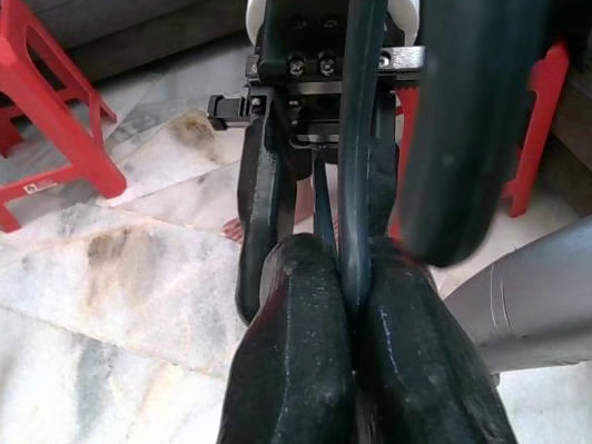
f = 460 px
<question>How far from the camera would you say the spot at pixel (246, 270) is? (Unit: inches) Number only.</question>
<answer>5.6</answer>
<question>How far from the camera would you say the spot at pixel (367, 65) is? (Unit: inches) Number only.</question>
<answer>3.4</answer>
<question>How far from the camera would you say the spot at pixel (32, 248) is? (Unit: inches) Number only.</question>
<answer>44.0</answer>
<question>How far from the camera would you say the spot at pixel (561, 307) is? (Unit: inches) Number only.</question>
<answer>11.2</answer>
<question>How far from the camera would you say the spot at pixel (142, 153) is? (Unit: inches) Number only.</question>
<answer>49.6</answer>
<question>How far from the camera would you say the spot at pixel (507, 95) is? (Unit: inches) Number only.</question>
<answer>2.9</answer>
